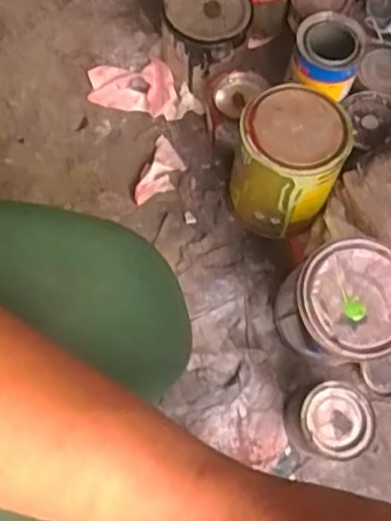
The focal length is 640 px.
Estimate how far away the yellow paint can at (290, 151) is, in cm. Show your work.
Edge pixels: (284, 83), (284, 236)
Physical span ≈ 15.3 cm
Apparent span = 236 - 83 = 153 px
Distance = focal length × physical span / apparent span = 640 × 15.3 / 153 = 64.0 cm
